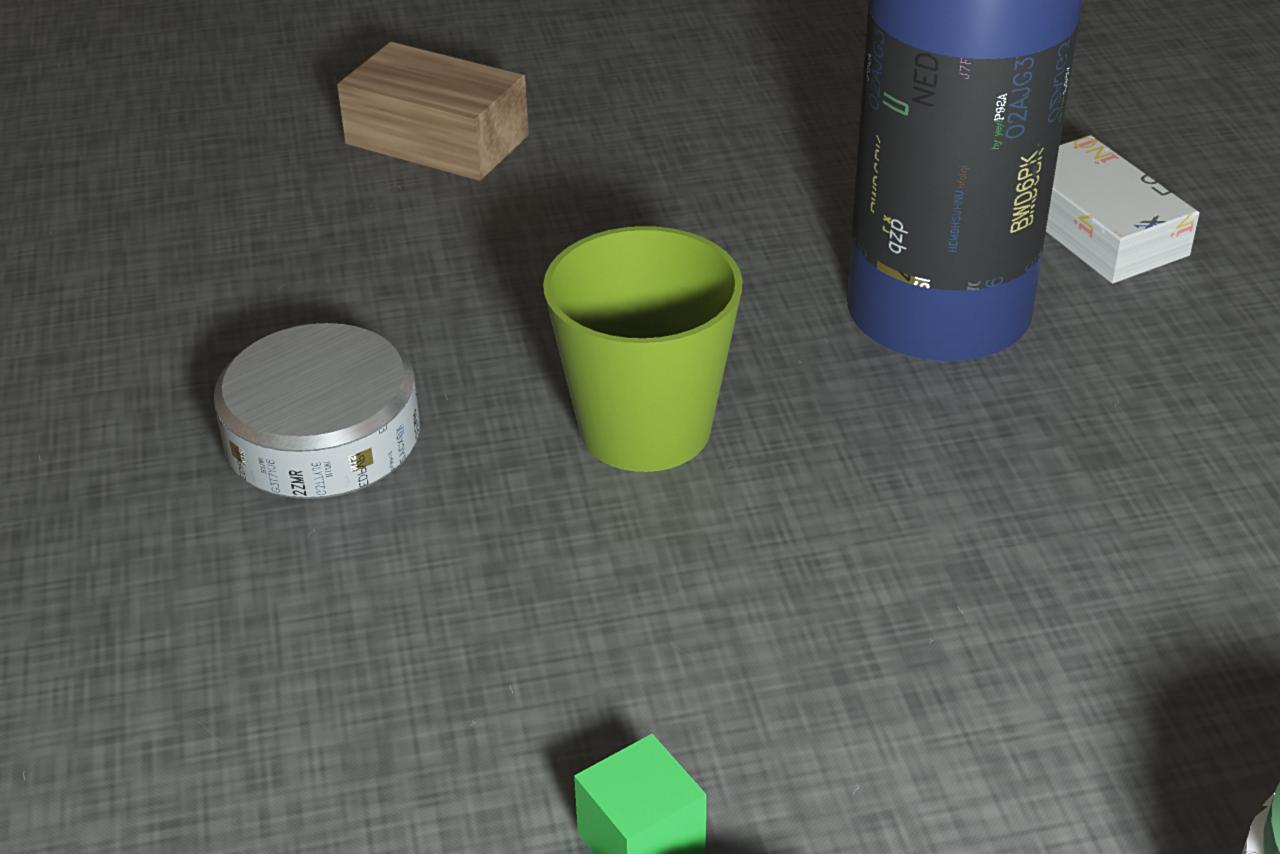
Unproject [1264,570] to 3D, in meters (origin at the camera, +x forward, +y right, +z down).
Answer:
(0.720, 0.250, 0.057)

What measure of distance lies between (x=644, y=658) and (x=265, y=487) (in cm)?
18.4

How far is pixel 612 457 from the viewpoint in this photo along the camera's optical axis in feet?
2.524

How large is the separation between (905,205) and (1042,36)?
95 mm

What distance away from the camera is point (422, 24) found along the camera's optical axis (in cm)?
108.2

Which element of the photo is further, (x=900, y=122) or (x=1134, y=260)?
(x=1134, y=260)

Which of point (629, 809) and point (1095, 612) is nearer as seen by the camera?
point (629, 809)

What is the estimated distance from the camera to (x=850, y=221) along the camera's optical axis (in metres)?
0.914

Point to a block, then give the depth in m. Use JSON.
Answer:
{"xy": [434, 110], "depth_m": 0.933}

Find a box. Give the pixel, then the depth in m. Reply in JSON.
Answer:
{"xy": [1116, 213], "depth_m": 0.869}

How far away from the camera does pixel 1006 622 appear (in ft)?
2.299

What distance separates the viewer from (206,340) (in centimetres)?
84.7

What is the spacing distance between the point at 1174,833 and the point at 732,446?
0.253m

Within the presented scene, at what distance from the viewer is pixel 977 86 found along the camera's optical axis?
0.734m

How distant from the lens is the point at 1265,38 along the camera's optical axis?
3.455 feet

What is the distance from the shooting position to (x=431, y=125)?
0.941 m

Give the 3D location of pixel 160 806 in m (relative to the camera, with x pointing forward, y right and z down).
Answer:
(0.639, -0.170, 0.135)

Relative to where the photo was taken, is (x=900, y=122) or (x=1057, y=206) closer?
(x=900, y=122)

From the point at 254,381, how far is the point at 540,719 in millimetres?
206
